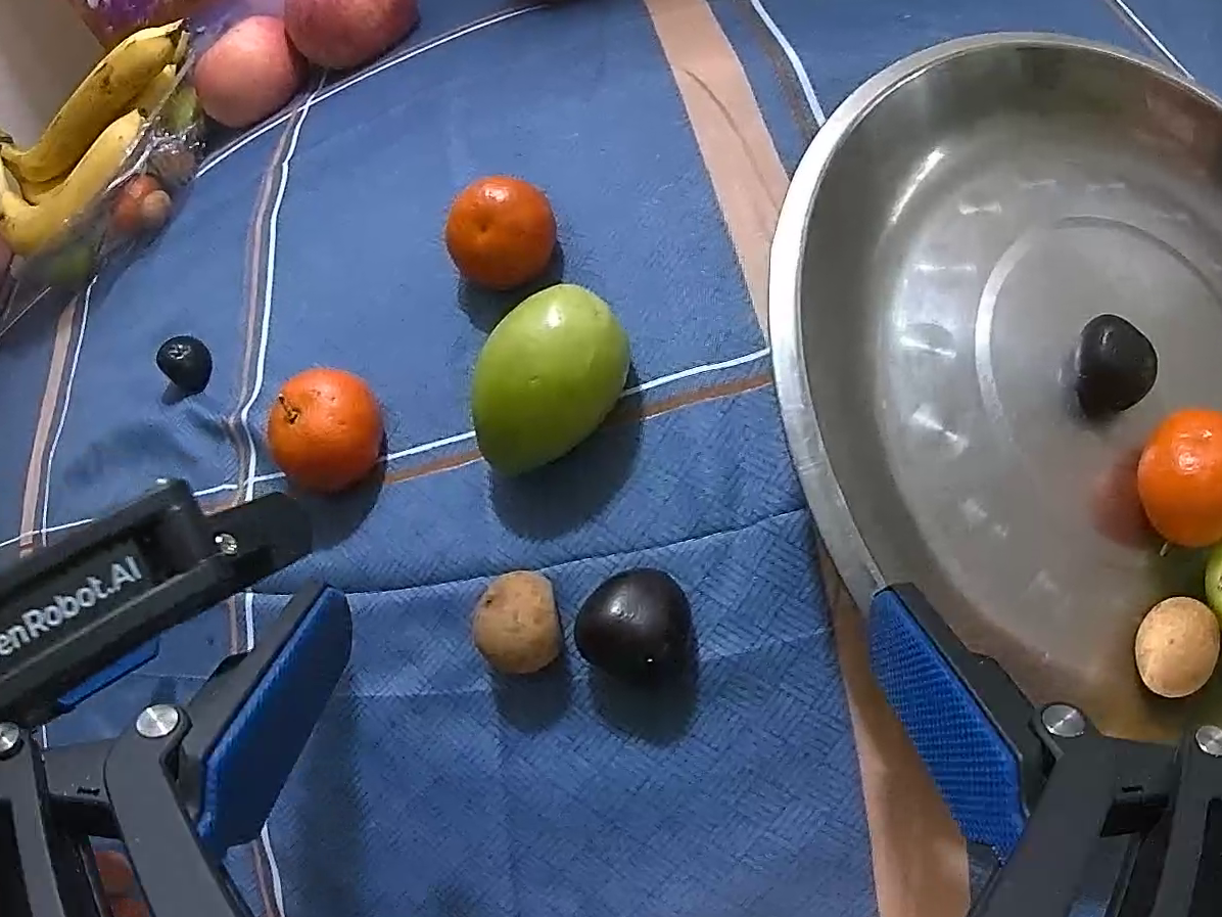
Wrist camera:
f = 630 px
Prompt: If you ran a tape measure from the lens to each object, which of the green fruit seen at (553, 365) or the small dark fruit seen at (184, 360) would give the larger reading?
Response: The small dark fruit

Prompt: Counting items across the picture from one side, which side, right or left, should you count from for the small dark fruit seen at (184, 360) to be counted after the green fruit seen at (553, 365)?
Response: Right

Prompt: Trimming one side off the image so that the small dark fruit seen at (184, 360) is cut out, which side goes, the left or right?
Response: Left

